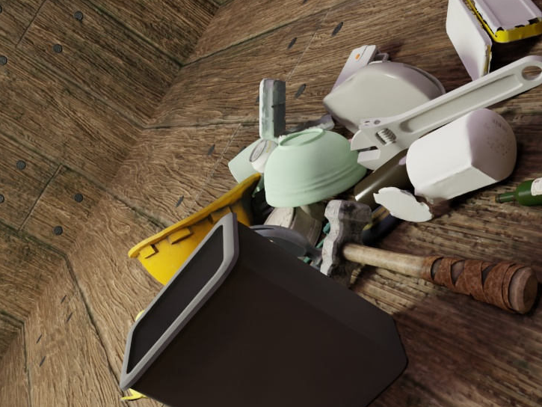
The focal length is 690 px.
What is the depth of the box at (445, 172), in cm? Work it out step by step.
Edges: (378, 203), (512, 130)
Physical size across the view ≈ 16.7 cm
Size in the image = √((512 - 378)² + (203 - 130)²) = 153 px
Distance = focal length × physical size / size in the image = 690 × 16.7 / 153 = 75.3 cm
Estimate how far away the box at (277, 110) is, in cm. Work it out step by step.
Edges: (258, 122), (334, 122)
Physical size across the view ≈ 12.2 cm
Size in the image = 334 - 258 = 76 px
Distance = focal length × physical size / size in the image = 690 × 12.2 / 76 = 110.8 cm
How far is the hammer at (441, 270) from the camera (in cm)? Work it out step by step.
Edges: (322, 246), (537, 279)
Physical size across the view ≈ 22.7 cm
Size in the image = √((537 - 322)² + (279 - 246)²) = 218 px
Distance = focal length × physical size / size in the image = 690 × 22.7 / 218 = 71.8 cm
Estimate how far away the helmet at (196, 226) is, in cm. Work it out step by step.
Edges: (139, 262), (261, 177)
Physical size across the view ≈ 24.5 cm
Size in the image = √((261 - 139)² + (262 - 177)²) = 149 px
Distance = focal length × physical size / size in the image = 690 × 24.5 / 149 = 113.5 cm
